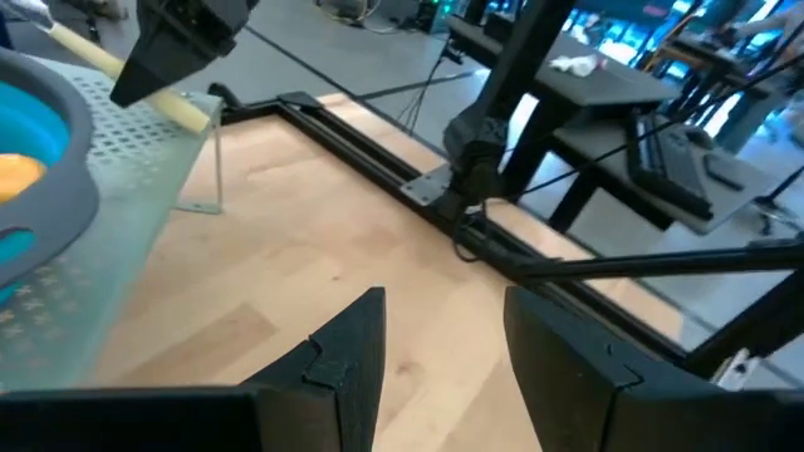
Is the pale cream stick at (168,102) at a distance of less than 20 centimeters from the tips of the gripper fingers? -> No.
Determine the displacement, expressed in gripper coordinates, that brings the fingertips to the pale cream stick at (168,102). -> Left by 21.4 centimeters, up by 4.0 centimeters, forward by 26.6 centimeters.
